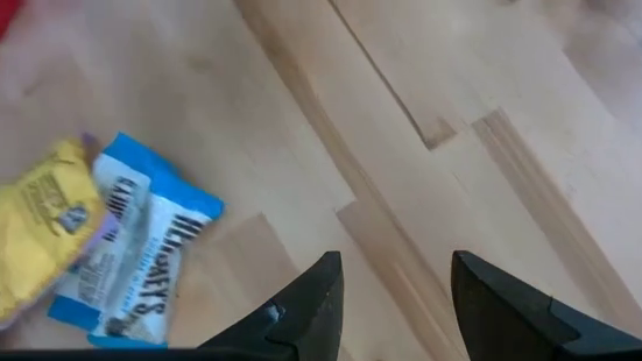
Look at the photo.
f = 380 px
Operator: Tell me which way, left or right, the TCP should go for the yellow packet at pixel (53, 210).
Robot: left
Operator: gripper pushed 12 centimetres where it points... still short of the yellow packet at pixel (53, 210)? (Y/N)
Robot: N
